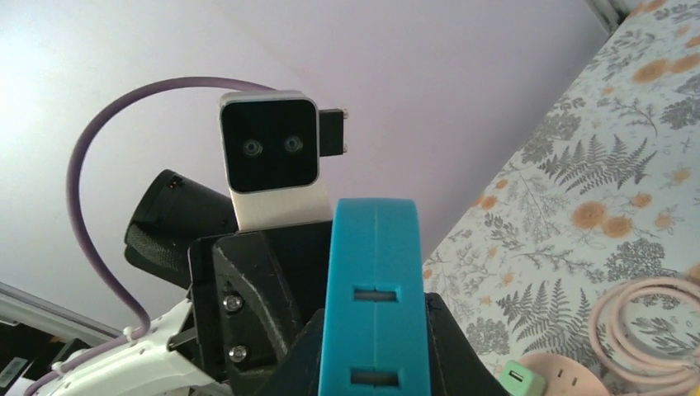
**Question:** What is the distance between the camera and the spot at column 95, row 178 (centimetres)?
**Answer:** ~56.1 cm

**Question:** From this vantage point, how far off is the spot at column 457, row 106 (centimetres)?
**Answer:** ~64.0 cm

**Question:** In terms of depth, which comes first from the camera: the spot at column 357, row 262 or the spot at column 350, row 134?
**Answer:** the spot at column 357, row 262

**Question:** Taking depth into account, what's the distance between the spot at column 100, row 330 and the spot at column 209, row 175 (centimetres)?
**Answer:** ~35.4 cm

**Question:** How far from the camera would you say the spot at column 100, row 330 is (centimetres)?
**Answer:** ~63.4 cm

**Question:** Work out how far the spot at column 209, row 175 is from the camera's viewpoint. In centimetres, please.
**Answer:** ~59.3 cm

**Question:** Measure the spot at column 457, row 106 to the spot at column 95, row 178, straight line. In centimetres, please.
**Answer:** ~62.1 cm

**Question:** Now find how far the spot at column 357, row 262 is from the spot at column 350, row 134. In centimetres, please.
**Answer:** ~56.1 cm

